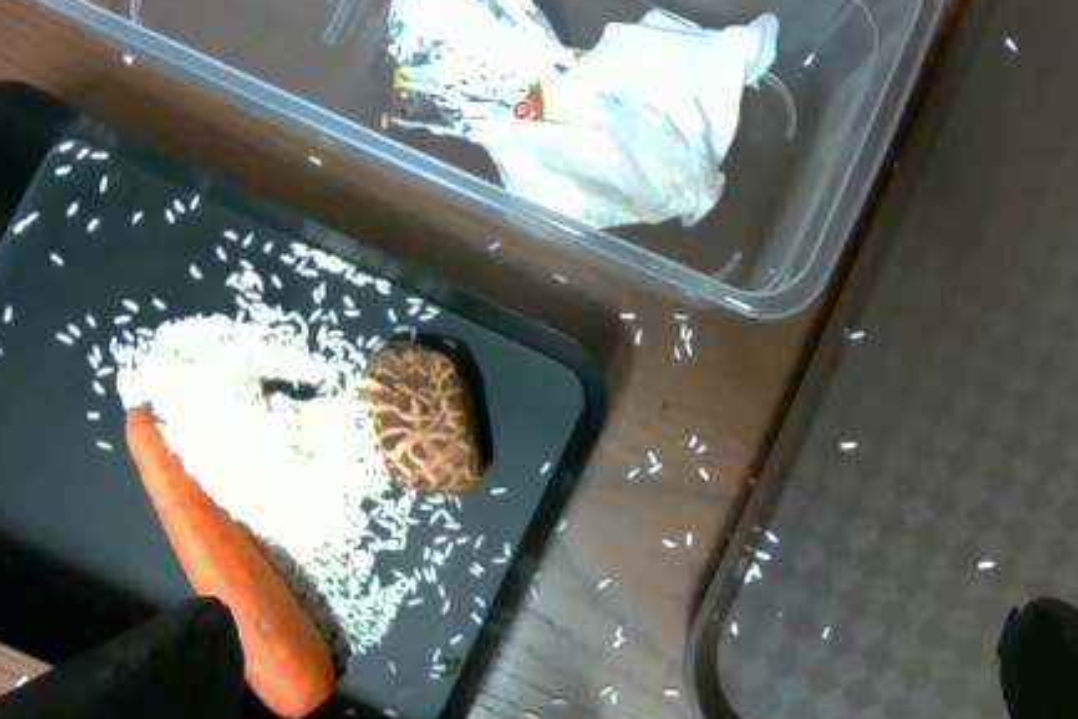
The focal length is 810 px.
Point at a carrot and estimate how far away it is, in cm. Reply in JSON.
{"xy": [232, 575], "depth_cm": 31.0}
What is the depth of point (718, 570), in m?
0.338
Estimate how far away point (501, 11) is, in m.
0.309
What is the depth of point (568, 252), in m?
0.344
